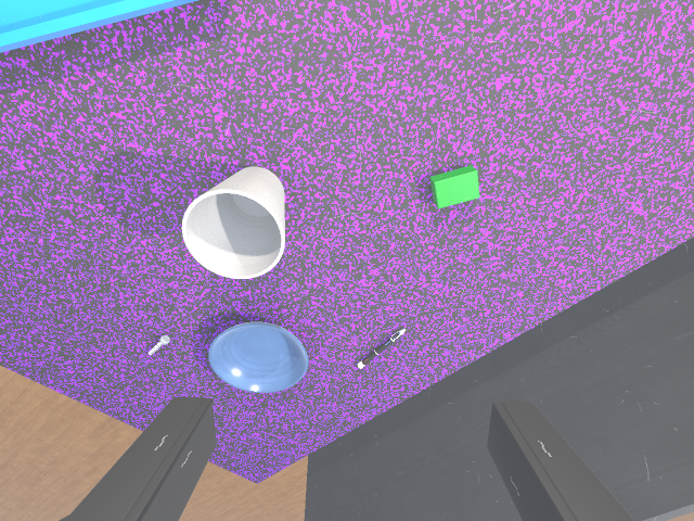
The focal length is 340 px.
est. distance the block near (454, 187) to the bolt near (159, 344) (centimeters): 40.6
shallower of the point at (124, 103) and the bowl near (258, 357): point at (124, 103)
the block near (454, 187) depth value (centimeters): 33.7
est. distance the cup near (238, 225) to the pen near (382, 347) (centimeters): 25.0
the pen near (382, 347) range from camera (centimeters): 46.3
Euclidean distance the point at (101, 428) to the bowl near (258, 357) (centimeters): 210.0
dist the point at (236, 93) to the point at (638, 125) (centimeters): 37.8
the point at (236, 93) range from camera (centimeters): 30.4
